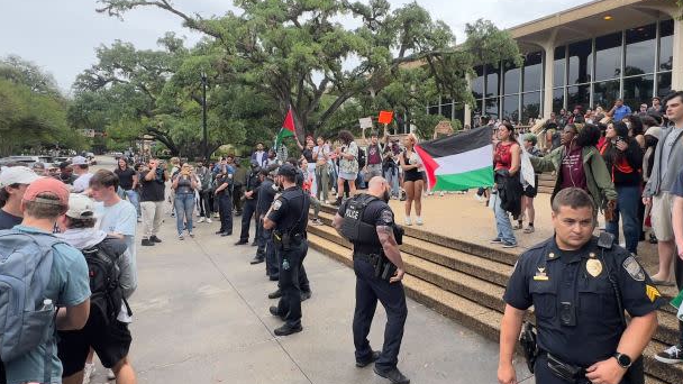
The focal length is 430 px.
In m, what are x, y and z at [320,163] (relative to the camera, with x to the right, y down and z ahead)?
(-0.54, -0.81, 11.93)

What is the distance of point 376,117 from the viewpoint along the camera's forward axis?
22.4 m

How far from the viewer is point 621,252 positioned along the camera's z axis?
1.96 metres

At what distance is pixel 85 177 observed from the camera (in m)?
6.75

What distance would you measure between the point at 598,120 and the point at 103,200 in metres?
12.5

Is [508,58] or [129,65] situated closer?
[508,58]

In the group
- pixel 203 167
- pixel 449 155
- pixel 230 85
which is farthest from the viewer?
pixel 230 85

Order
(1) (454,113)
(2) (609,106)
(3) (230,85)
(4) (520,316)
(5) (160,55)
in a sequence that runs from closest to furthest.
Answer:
1. (4) (520,316)
2. (2) (609,106)
3. (3) (230,85)
4. (1) (454,113)
5. (5) (160,55)

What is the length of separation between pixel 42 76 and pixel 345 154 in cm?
6492

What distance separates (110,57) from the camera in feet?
148

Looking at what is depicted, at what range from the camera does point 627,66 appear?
17.9m

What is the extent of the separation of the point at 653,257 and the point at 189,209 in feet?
31.8

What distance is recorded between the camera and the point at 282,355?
4410 millimetres

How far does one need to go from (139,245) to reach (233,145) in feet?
45.5

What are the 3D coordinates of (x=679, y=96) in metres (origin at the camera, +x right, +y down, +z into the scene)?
(3.04, -0.86, 3.60)

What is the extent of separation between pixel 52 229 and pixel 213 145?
31.9 meters

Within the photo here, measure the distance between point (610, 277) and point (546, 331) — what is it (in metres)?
0.41

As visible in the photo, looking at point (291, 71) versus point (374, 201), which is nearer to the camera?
point (374, 201)

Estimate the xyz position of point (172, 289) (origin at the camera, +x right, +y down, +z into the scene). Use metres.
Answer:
(-2.57, 1.48, 6.85)

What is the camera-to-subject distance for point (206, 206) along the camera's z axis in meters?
13.3

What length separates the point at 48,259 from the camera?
2.23 meters

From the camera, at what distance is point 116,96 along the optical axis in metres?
43.0

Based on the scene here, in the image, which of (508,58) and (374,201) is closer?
(374,201)
